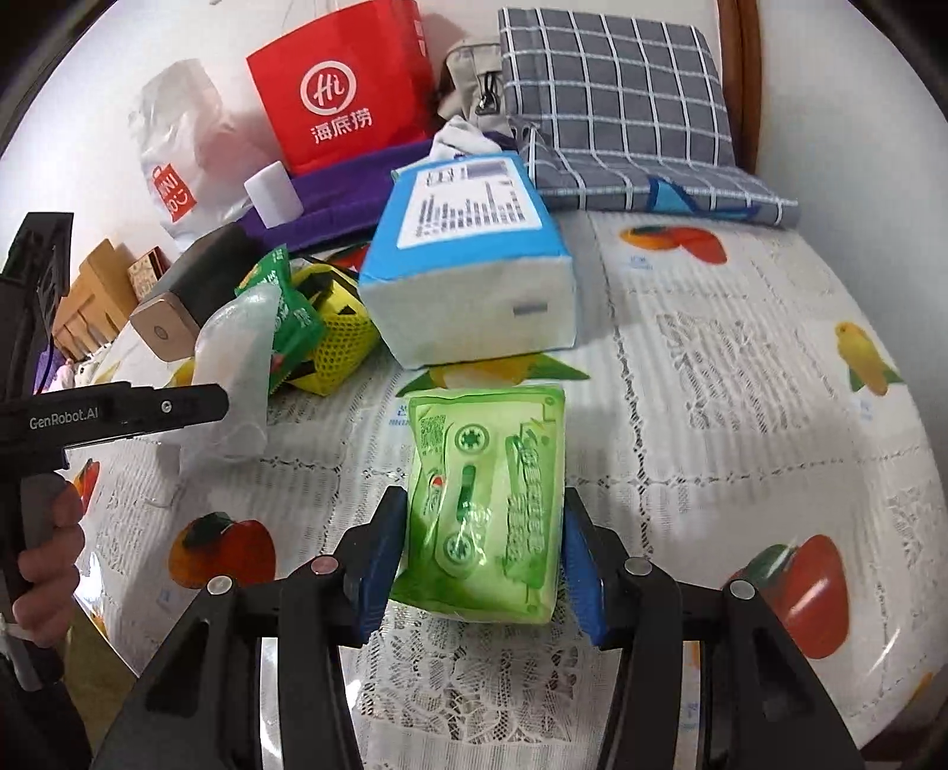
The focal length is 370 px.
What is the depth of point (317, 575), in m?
0.070
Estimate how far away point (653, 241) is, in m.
0.222
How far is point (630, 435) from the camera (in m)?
0.140
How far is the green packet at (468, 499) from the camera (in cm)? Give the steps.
Real size ≈ 4.5 cm
Edges: (409, 495), (562, 507)
Size in pixels = √((562 − 409)² + (507 − 495)²) = 153 px
Depth = focal length × real size ÷ size in pixels = 370 × 4.5 ÷ 153 = 10.9 cm
